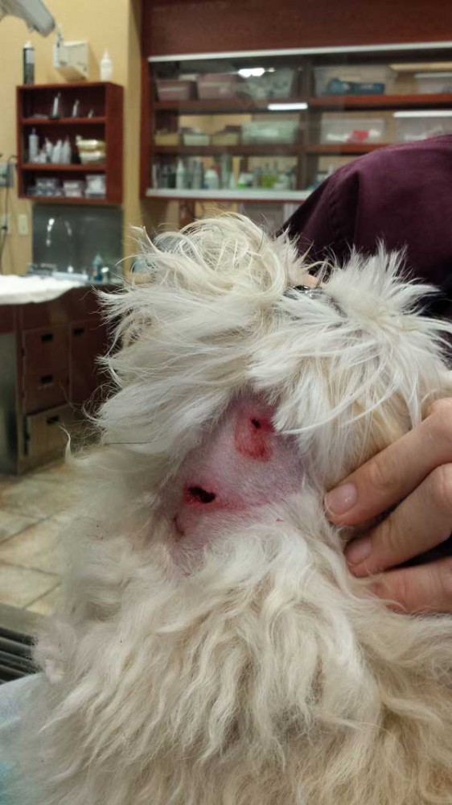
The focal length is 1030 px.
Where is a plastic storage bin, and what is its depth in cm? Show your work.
Pixel: (351, 80)
Opposite edges: (314, 80), (390, 79)
Size in pixels = sqrt((390 - 314)**2 + (80 - 79)**2) = 76 px
Real size ~ 33.1 cm
Distance from the camera = focal length * real size / size in pixels = 1030 * 33.1 / 76 = 448.6 cm
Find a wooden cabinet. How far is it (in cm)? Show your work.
Pixel: (65, 130)
Opposite edges: (68, 84), (75, 202)
Size in pixels = sqrt((75 - 68)**2 + (202 - 84)**2) = 118 px
Real size ~ 55.4 cm
Distance from the camera = focal length * real size / size in pixels = 1030 * 55.4 / 118 = 483.6 cm
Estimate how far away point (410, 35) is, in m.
4.292
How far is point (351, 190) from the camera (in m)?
2.259
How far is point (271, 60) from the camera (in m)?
4.563
